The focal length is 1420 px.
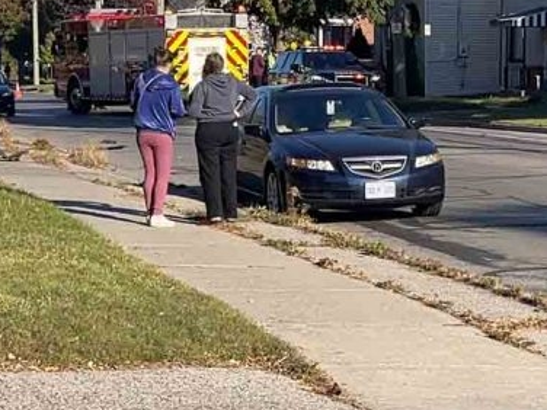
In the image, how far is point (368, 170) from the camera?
48.7ft

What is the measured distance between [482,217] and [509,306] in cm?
571

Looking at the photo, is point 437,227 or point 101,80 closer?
point 437,227

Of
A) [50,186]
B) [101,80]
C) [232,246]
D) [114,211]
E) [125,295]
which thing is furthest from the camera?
[101,80]

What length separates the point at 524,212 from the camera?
15826 mm

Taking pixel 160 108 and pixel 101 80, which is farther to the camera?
pixel 101 80

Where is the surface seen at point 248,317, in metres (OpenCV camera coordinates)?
(-0.16, 0.71, 8.96)

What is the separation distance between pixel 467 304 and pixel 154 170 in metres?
4.38

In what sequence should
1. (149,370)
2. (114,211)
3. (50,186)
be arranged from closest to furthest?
(149,370) < (114,211) < (50,186)

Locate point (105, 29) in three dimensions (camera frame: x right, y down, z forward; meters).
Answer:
(-4.88, -5.09, 40.95)

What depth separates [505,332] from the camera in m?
8.84

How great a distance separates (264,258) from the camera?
11.9m

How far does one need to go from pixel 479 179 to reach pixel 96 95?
2395cm

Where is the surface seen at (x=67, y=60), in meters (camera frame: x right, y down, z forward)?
(-6.58, -4.63, 45.03)

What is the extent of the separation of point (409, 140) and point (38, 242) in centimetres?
523

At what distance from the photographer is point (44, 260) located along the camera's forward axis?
10.5 meters

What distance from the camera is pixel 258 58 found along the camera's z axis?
41137 millimetres

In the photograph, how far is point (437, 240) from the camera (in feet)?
45.3

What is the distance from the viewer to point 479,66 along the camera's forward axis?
53.0 m

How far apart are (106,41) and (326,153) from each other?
26981 mm

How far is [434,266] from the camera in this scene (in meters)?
11.7

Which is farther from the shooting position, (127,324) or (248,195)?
(248,195)

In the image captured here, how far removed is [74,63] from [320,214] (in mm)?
29158
